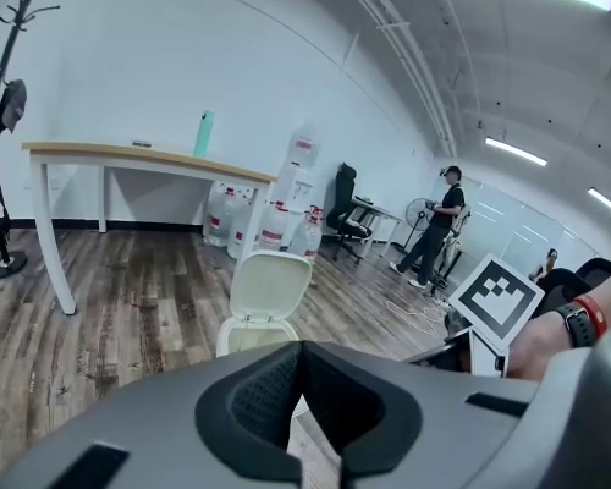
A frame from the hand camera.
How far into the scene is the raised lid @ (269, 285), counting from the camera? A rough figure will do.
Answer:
roughly 0.5m
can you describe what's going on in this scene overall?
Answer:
it's a big room with white walls and a wood-look floor, seen through a wide, distorted lens. there's a light-topped table on the left, some big clear water jugs by the wall, and a pale bin with its top open in front. a person in dark clothes is standing further back, and someone's arm reaches in from the right.
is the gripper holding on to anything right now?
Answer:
no, it doesn't look like it's holding anything.
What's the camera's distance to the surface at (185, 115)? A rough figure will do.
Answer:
roughly 1.3m
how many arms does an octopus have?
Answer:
an octopus has eight arms.
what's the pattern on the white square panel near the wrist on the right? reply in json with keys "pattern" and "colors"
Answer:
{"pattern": "blocky square marker with a thick dark border", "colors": ["black", "white"]}
